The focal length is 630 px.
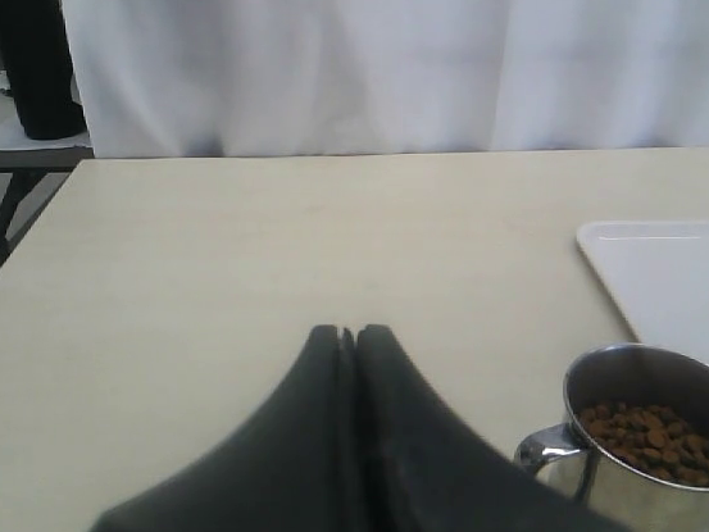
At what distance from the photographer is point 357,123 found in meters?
0.641

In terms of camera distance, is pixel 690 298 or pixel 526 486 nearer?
pixel 526 486

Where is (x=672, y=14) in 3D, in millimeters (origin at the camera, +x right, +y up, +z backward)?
(301, 238, -590)

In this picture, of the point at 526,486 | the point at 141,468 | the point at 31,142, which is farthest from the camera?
the point at 31,142

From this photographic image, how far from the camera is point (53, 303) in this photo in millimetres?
452

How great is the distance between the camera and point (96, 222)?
546mm

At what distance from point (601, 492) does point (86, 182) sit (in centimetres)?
52.7

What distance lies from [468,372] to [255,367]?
0.431ft

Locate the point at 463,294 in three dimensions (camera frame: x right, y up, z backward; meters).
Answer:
(0.079, -0.020, -0.458)

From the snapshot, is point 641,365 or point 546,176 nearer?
point 641,365

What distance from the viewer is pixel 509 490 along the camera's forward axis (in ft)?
0.218

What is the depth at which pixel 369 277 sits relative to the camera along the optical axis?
0.476 metres

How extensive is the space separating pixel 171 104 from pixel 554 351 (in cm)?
43.4

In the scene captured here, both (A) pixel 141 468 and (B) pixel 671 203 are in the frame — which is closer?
(A) pixel 141 468

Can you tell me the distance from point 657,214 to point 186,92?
0.452 meters

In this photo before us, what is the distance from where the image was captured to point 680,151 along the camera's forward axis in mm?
664

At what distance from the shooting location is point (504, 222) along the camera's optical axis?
0.544 m

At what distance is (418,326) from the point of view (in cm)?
42.8

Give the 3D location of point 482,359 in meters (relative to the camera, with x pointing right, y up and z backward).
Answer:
(0.081, -0.059, -0.402)

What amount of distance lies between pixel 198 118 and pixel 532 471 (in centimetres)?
49.4

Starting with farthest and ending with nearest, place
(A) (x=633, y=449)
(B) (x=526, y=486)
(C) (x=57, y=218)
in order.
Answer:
1. (C) (x=57, y=218)
2. (A) (x=633, y=449)
3. (B) (x=526, y=486)

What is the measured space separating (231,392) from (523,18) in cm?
43.7

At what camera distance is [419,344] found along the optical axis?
1.357ft
